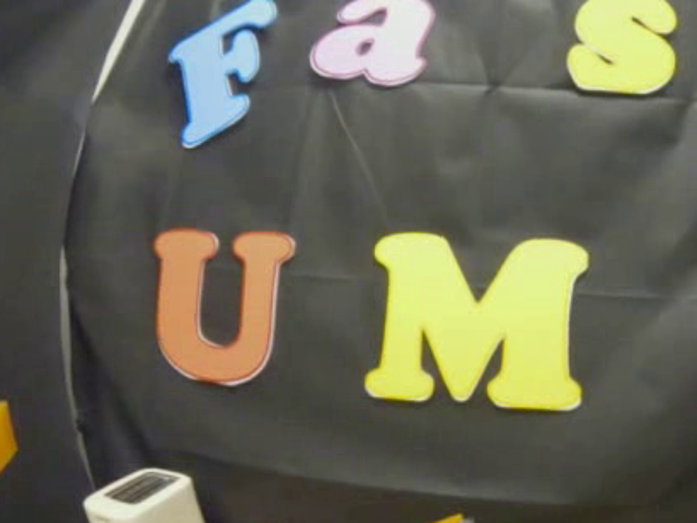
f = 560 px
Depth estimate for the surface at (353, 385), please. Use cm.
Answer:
It's 88.8 centimeters away.
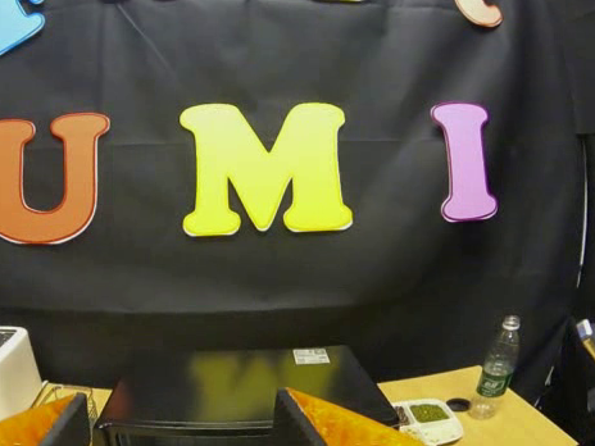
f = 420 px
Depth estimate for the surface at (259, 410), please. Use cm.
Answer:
It's 38.3 centimeters away.
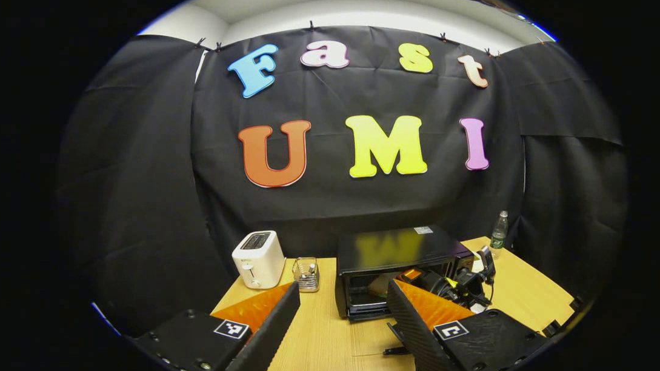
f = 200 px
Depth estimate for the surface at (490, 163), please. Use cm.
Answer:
It's 70.2 centimeters away.
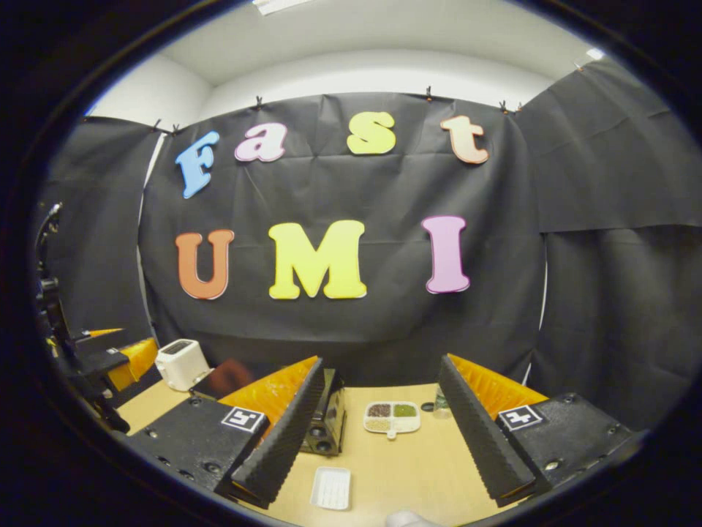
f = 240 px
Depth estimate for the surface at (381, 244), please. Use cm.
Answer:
It's 78.2 centimeters away.
